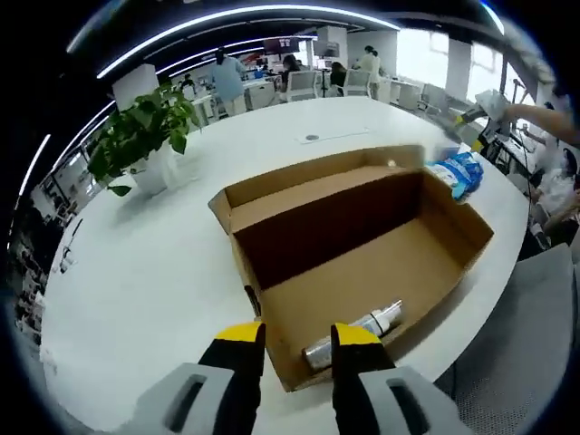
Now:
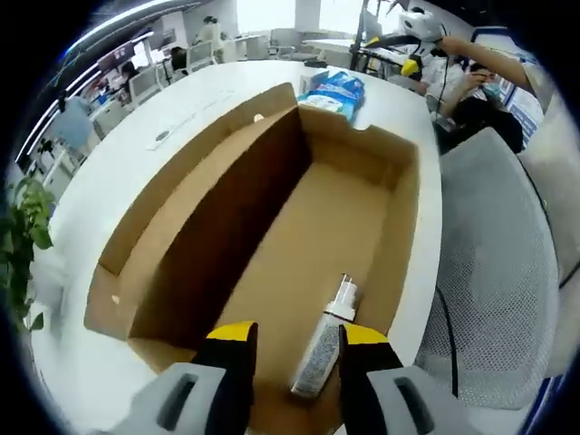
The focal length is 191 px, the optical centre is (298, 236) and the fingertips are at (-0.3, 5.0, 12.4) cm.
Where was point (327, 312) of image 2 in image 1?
[372, 316]
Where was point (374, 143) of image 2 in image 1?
[463, 219]
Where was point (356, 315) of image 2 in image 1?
[389, 331]
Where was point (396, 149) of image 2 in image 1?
[477, 231]
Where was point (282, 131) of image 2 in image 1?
[402, 182]
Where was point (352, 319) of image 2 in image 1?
[384, 331]
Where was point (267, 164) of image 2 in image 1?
[383, 199]
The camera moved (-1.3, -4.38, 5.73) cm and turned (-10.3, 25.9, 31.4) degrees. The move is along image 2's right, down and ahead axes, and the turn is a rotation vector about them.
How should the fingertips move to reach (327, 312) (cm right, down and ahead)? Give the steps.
Same point in image 1: (372, 316)
Lens distortion: significant, but it mostly cancels in the depth
With the camera's turn undone = (372, 316) rotated by (10.3, -25.9, -31.4) degrees = (303, 252)
Disparity in y = 252 - 312 = -60 px
Pixels from centre = 252 - 236 = 16 px
Depth = (focal length × move down - pixels from centre × move ahead) / disparity = (191 × (-4.38) - 16 × 5.73) / (-60) = (-836.58 - 91.68) / (-60) = -928.26 / (-60) = 15.5 cm
Right of the camera ≈ 2.5 cm
Down from the camera ≈ 6.6 cm
From the fingertips = (right, down, depth) - fingertips = (2.5, 6.6, 15.5) - (-0.3, 5.0, 12.4) = (2.8, 1.6, 3.1) cm
If I closed now, would that point be between the fingertips? no
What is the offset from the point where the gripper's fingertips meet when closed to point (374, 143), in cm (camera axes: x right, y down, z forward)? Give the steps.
Same point in image 1: (463, 219)
Lens distortion: too large to triangulate
Estimated depth ≈ 19.4 cm
Right of the camera ≈ 9.0 cm
Down from the camera ≈ -11.0 cm
From the fingertips = (right, down, depth) - fingertips = (9.0, -11.0, 19.4) - (-0.3, 5.0, 12.4) = (9.3, -16.0, 7.0) cm
If I closed now, would that point be between the fingertips? no
